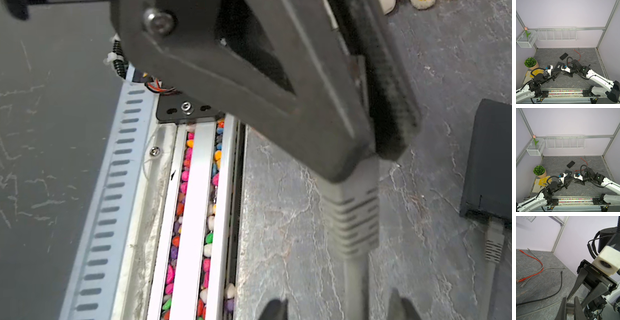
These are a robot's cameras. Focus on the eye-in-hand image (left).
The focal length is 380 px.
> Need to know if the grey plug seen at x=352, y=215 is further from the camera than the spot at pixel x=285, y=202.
No
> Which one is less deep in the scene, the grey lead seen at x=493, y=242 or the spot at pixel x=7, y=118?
The grey lead seen at x=493, y=242
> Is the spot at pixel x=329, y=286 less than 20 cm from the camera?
No
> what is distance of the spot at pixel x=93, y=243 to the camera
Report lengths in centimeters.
Roughly 38.6 cm
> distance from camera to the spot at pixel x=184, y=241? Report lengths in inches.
Roughly 14.4 in
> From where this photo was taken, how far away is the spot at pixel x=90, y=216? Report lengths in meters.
Roughly 0.397 m
